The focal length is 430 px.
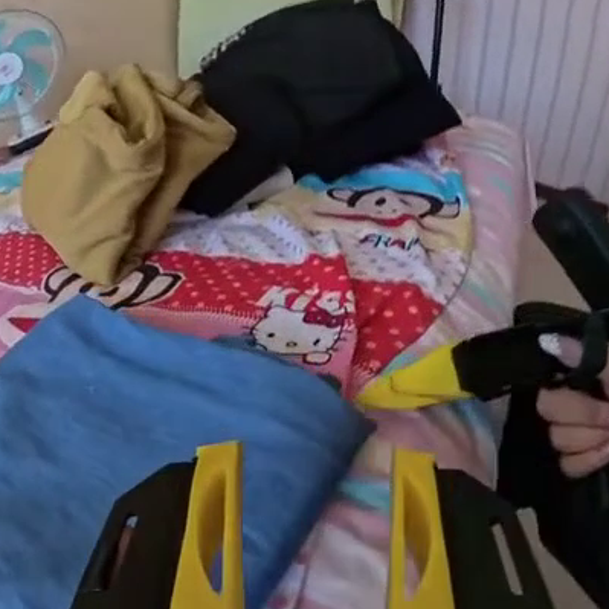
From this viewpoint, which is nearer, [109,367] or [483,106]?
[109,367]

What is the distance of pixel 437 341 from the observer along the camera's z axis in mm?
393

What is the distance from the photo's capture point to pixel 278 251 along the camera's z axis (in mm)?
550

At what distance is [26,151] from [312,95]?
1172 millimetres

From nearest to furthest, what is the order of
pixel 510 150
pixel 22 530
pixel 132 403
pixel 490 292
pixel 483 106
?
pixel 22 530 → pixel 132 403 → pixel 490 292 → pixel 510 150 → pixel 483 106

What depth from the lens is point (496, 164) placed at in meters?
0.886

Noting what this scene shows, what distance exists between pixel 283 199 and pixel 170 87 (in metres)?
0.240

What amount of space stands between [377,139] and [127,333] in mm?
568

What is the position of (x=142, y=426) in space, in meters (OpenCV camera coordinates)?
(-0.115, 0.080, 0.283)

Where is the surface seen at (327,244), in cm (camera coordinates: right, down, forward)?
(2.7, -7.4, 54.2)

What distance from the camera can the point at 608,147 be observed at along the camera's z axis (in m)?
2.225

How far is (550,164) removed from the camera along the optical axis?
249.0 centimetres

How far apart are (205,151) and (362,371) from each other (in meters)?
0.391

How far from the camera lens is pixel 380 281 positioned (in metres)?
0.466

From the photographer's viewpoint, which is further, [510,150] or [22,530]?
[510,150]

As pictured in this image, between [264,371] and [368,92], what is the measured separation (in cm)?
57.5

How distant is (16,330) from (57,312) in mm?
145

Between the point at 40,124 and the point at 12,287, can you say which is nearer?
the point at 12,287

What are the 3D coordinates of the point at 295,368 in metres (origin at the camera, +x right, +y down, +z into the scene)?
(-0.006, 0.043, 0.293)

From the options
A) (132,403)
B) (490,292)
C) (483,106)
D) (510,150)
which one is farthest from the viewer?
(483,106)

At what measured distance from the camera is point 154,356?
0.333 meters

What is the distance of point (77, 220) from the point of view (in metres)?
0.541

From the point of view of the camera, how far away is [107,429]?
286 millimetres
